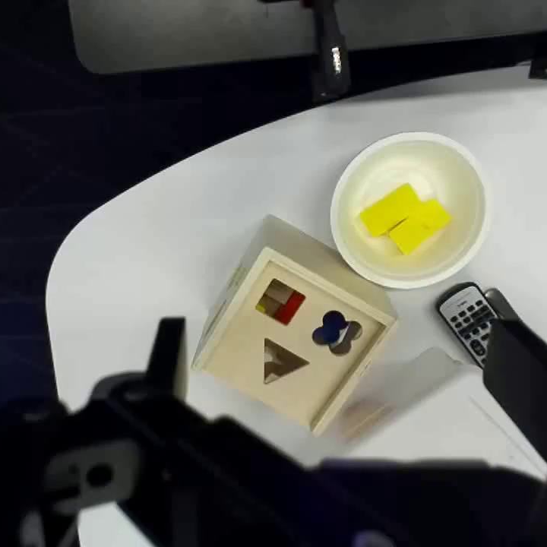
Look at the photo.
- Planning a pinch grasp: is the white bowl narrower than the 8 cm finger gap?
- Nope.
